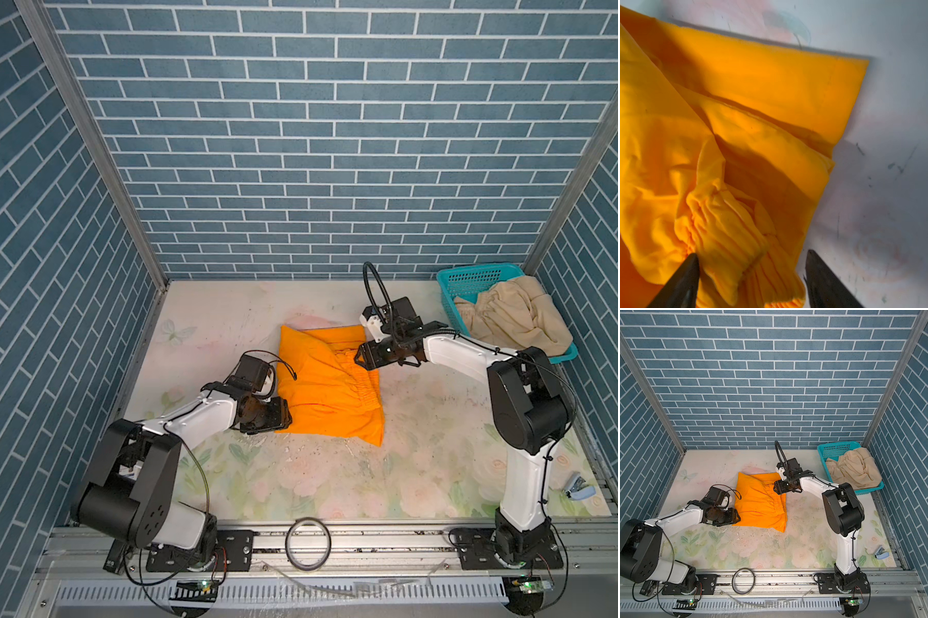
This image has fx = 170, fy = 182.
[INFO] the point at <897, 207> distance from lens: 5.3 inches
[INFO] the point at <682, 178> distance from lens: 4.2 inches
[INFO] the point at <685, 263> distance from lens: 2.9 inches
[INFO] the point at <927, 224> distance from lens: 5.1 inches
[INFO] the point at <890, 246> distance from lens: 5.2 inches
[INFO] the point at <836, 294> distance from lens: 2.6 inches
